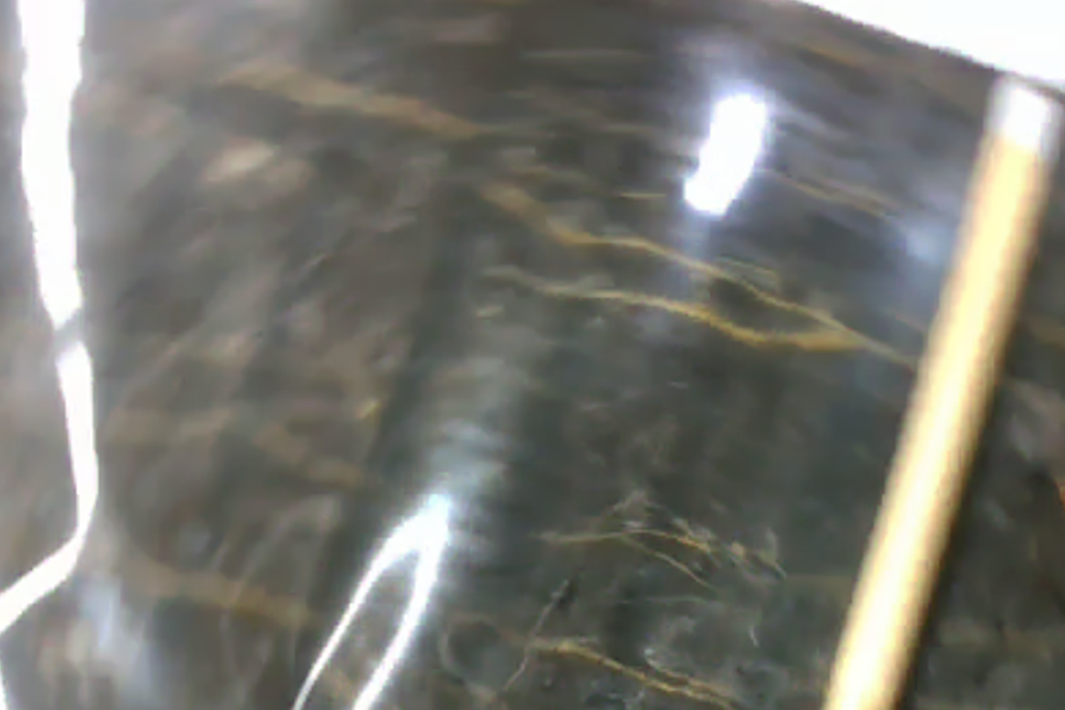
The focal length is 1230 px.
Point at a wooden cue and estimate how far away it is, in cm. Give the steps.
Pixel: (1022, 137)
Edges: (904, 420), (975, 440)
Size in pixels = sqrt((975 - 904)**2 + (440 - 420)**2) = 74 px
True size ~ 2.2 cm
Depth = focal length * true size / size in pixels = 1230 * 2.2 / 74 = 36.6 cm
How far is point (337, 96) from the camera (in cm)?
35.9
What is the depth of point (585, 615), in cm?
34.4
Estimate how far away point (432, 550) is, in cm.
34.2
